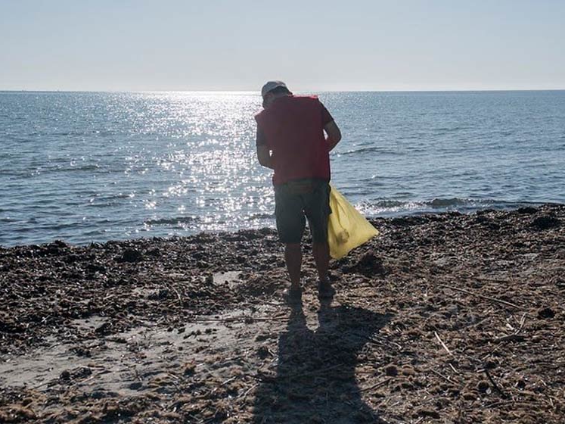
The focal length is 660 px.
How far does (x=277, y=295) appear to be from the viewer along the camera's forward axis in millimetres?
6594

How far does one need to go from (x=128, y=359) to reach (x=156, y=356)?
208 mm

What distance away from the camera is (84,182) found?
922 inches

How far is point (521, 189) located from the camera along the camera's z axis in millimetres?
20221

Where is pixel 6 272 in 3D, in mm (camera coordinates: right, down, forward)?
(-3502, 772, 8361)

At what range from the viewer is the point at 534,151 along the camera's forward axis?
32.4 m

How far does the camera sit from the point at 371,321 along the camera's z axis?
560cm

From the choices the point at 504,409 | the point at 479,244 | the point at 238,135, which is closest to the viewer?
the point at 504,409

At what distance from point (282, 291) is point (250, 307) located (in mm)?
538

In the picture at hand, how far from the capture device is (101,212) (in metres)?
17.4

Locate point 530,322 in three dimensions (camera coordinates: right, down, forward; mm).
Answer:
(2038, 911, 5464)

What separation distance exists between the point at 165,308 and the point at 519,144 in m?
33.8

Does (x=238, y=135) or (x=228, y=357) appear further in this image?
(x=238, y=135)

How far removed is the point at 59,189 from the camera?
21251 millimetres

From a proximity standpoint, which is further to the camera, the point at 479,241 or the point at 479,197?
the point at 479,197

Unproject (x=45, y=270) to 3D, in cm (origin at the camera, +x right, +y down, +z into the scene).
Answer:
(-302, 75, 841)

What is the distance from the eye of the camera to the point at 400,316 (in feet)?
18.8

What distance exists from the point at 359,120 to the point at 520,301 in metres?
69.1

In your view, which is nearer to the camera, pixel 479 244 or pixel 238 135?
pixel 479 244

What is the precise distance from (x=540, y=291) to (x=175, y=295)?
11.7ft

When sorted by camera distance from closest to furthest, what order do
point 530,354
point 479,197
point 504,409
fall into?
point 504,409
point 530,354
point 479,197

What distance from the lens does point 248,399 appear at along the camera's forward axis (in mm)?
4256

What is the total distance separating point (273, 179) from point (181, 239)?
5339 millimetres
